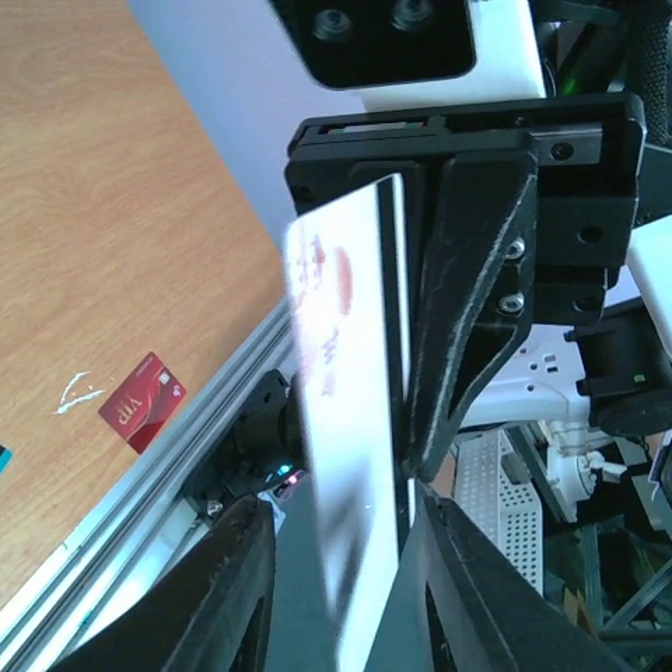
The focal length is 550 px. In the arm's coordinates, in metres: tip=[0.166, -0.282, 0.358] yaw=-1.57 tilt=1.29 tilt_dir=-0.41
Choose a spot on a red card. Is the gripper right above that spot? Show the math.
Red card: at (149, 395)
Where the gripper would land: (346, 526)
Offset right in the image ≈ 0.170 m (as if seen from straight overhead; perspective puts the point's pixel left of the landing spot)
Offset up in the image ≈ 0.214 m
Image right, in the arm's axes = (cos(yaw), sin(yaw)) = (cos(-1.57), sin(-1.57)) = (0.001, -1.000)
Image up, in the arm's axes = (-sin(yaw), cos(yaw)) = (1.000, 0.001)
Move = offset right × image right + offset up × image up = 0.170 × (0.001, -1.000) + 0.214 × (1.000, 0.001) = (0.214, -0.170) m
Target = tip + move = (0.166, -0.282) + (0.214, -0.170) = (0.380, -0.452) m
Length of the move = √(0.214² + (-0.170)²) = 0.273 m
Lined up (within 0.02 m)? 0.273 ≥ 0.02, so no
